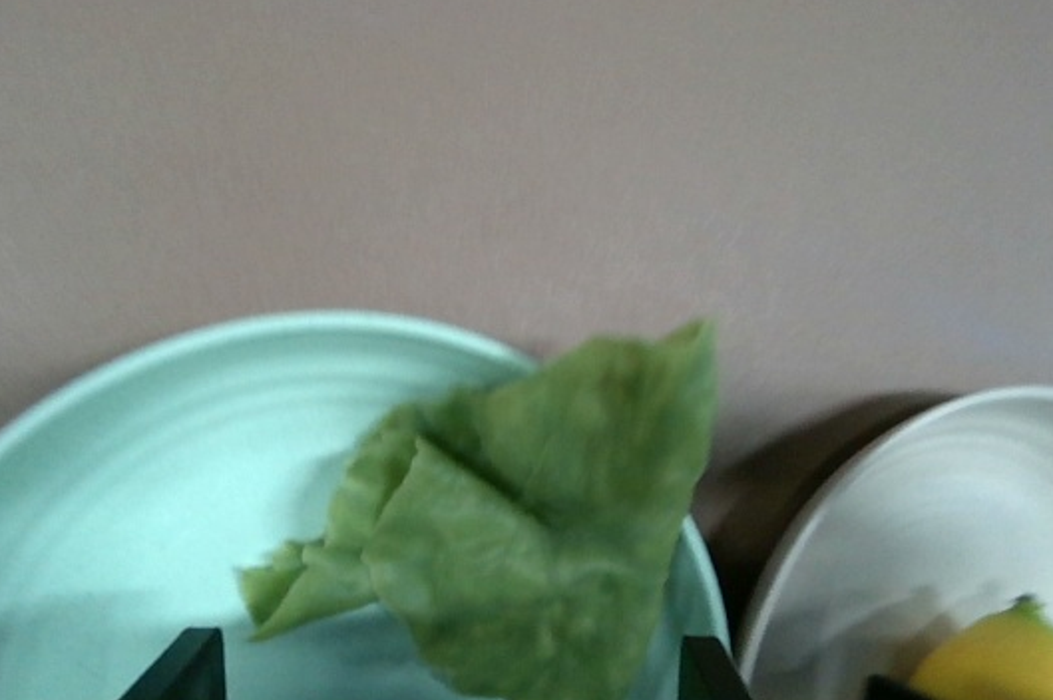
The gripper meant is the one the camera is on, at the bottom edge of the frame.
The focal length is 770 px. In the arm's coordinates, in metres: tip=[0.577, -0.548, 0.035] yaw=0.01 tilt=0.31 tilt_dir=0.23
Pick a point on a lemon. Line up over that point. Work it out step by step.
Lemon: at (1034, 665)
Going straight down, the gripper lands at: (429, 633)
Offset right in the picture ≈ 0.181 m
Offset up in the picture ≈ -0.029 m
Picture right, in the arm's axes = (cos(yaw), sin(yaw)) = (cos(0.01), sin(0.01)) = (1.000, 0.010)
Picture up, in the arm's axes = (-sin(yaw), cos(yaw)) = (-0.010, 1.000)
Move = offset right × picture right + offset up × picture up = 0.181 × (1.000, 0.010) + (-0.029) × (-0.010, 1.000) = (0.181, -0.027) m
New position = tip + move = (0.577, -0.548) + (0.181, -0.027) = (0.758, -0.575) m
Length of the move = √(0.181² + (-0.027)²) = 0.183 m
Lined up before the move (within 0.02 m)? 0.183 ≥ 0.02, so no
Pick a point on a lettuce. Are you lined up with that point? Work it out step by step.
Lettuce: at (526, 531)
Going straight down, the gripper lands at: (429, 633)
Offset right in the picture ≈ 0.021 m
Offset up in the picture ≈ 0.026 m
Picture right, in the arm's axes = (cos(yaw), sin(yaw)) = (cos(0.01), sin(0.01)) = (1.000, 0.010)
Picture up, in the arm's axes = (-sin(yaw), cos(yaw)) = (-0.010, 1.000)
Move = offset right × picture right + offset up × picture up = 0.021 × (1.000, 0.010) + 0.026 × (-0.010, 1.000) = (0.021, 0.026) m
New position = tip + move = (0.577, -0.548) + (0.021, 0.026) = (0.598, -0.522) m
Length of the move = √(0.021² + 0.026²) = 0.033 m
Lined up (within 0.02 m)? 0.033 ≥ 0.02, so no
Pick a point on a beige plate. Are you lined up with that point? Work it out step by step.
Beige plate: at (934, 512)
Going straight down, the gripper lands at: (429, 633)
Offset right in the picture ≈ 0.169 m
Offset up in the picture ≈ 0.014 m
Picture right, in the arm's axes = (cos(yaw), sin(yaw)) = (cos(0.01), sin(0.01)) = (1.000, 0.010)
Picture up, in the arm's axes = (-sin(yaw), cos(yaw)) = (-0.010, 1.000)
Move = offset right × picture right + offset up × picture up = 0.169 × (1.000, 0.010) + 0.014 × (-0.010, 1.000) = (0.169, 0.016) m
New position = tip + move = (0.577, -0.548) + (0.169, 0.016) = (0.746, -0.532) m
Length of the move = √(0.169² + 0.016²) = 0.170 m
Lined up (within 0.02 m)? 0.170 ≥ 0.02, so no
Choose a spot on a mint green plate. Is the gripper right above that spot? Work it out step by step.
Mint green plate: at (98, 512)
Going straight down, the gripper lands at: (429, 633)
Offset right in the picture ≈ -0.074 m
Offset up in the picture ≈ 0.034 m
Picture right, in the arm's axes = (cos(yaw), sin(yaw)) = (cos(0.01), sin(0.01)) = (1.000, 0.010)
Picture up, in the arm's axes = (-sin(yaw), cos(yaw)) = (-0.010, 1.000)
Move = offset right × picture right + offset up × picture up = -0.074 × (1.000, 0.010) + 0.034 × (-0.010, 1.000) = (-0.074, 0.033) m
New position = tip + move = (0.577, -0.548) + (-0.074, 0.033) = (0.503, -0.515) m
Length of the move = √((-0.074)² + 0.033²) = 0.081 m
Lined up (within 0.02 m)? 0.081 ≥ 0.02, so no
